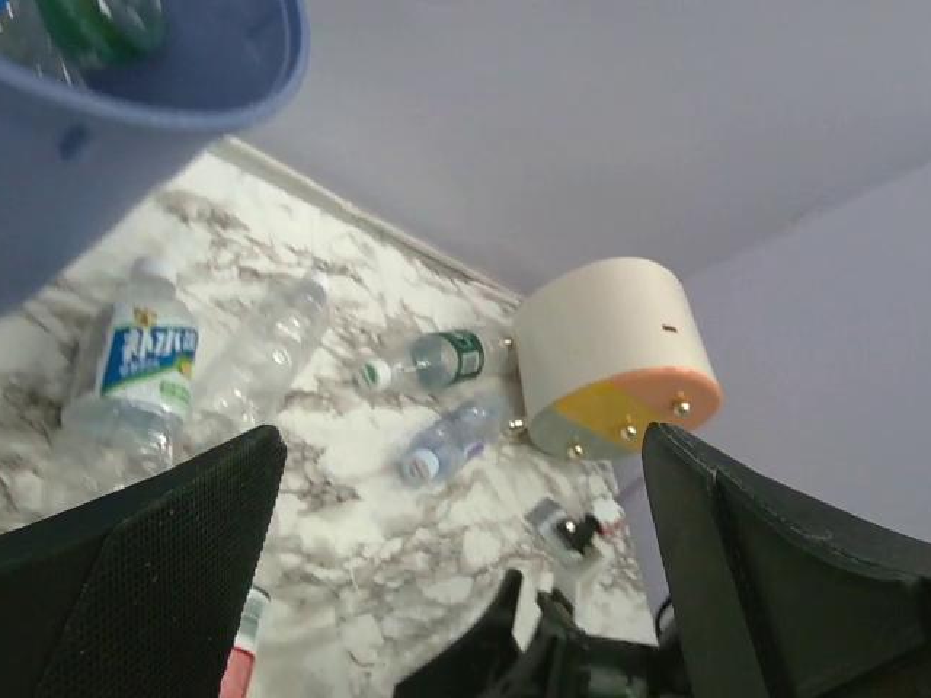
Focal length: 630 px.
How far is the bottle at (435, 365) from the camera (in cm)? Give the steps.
True size ~ 6.2 cm
Edge pixels: (428, 333), (441, 388)
Apparent size = sqrt((441 - 428)**2 + (388 - 333)**2) = 57 px
Depth = focal length * true size / apparent size = 630 * 6.2 / 57 = 68.5 cm
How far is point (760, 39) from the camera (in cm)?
64.3
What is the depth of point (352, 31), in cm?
56.4
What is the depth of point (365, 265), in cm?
73.2
